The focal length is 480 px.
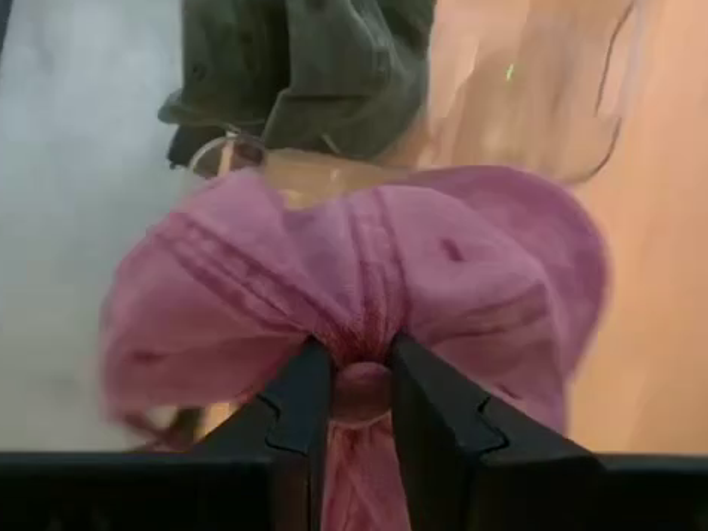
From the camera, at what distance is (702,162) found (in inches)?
15.15

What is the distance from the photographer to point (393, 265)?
11.5 centimetres

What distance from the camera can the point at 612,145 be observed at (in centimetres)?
39.3

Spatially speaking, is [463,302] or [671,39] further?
[671,39]

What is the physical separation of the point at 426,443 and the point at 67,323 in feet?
5.234

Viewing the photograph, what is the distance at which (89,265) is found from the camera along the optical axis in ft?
4.601

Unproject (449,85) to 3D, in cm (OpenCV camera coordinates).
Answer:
(7.9, -15.0, 41.0)

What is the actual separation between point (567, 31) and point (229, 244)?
15.64 inches

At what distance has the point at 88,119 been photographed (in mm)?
1440

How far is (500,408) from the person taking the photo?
7.1 centimetres

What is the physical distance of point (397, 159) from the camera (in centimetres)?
40.9

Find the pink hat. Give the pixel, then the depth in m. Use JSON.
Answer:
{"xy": [433, 281], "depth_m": 0.115}

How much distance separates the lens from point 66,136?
1442mm

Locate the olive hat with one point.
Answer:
(301, 66)

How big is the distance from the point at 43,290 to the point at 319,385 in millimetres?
1642

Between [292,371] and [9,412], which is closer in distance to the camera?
[292,371]

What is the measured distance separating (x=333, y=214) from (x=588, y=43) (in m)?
0.378

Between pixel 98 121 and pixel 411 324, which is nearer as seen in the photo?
pixel 411 324

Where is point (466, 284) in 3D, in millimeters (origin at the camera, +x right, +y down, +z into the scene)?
(27, 5, 117)
